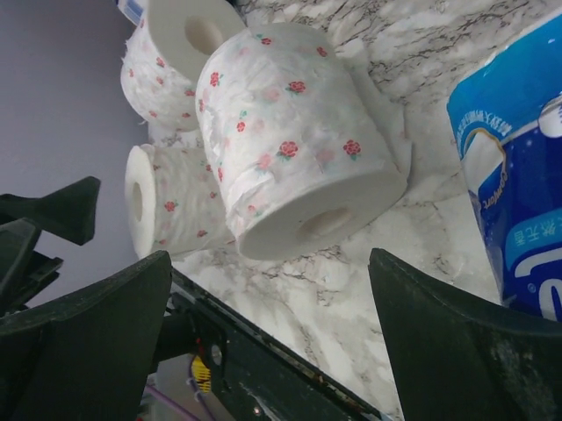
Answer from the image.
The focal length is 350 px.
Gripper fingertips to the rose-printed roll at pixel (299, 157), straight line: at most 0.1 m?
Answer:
Yes
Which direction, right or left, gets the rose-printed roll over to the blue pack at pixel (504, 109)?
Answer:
Right
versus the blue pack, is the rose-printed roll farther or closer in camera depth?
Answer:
Farther
